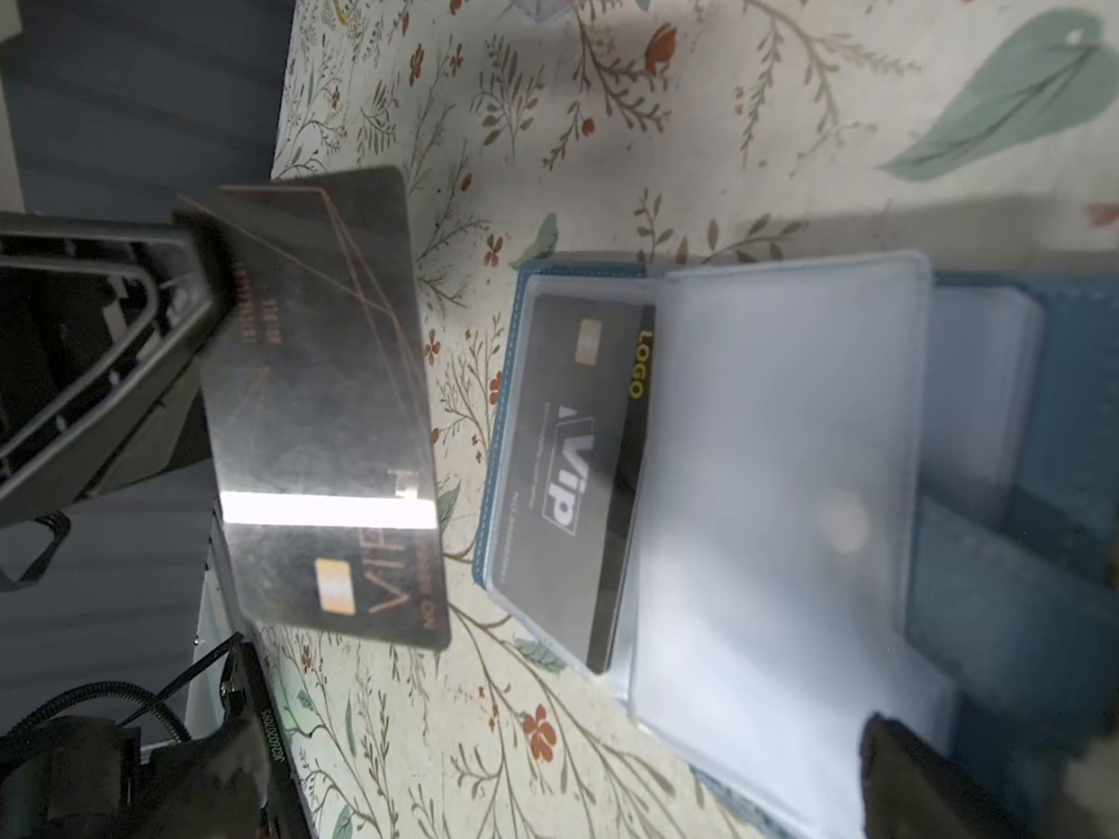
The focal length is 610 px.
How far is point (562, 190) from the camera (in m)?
0.195
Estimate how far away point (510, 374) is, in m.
0.198
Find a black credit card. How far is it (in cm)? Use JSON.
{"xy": [332, 403], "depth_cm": 11.6}
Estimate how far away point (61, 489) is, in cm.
13.6
